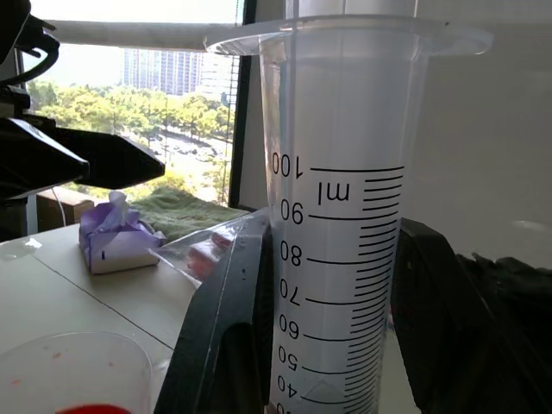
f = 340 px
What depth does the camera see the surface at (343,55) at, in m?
Around 0.065 m
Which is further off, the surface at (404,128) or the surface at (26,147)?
The surface at (26,147)
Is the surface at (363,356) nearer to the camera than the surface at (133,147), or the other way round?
The surface at (363,356)
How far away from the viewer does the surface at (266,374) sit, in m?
Around 0.070 m
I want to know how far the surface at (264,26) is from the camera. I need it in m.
Around 0.070 m
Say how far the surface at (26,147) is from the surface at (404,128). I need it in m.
Around 0.129 m
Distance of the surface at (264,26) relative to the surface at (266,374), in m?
Around 0.072 m
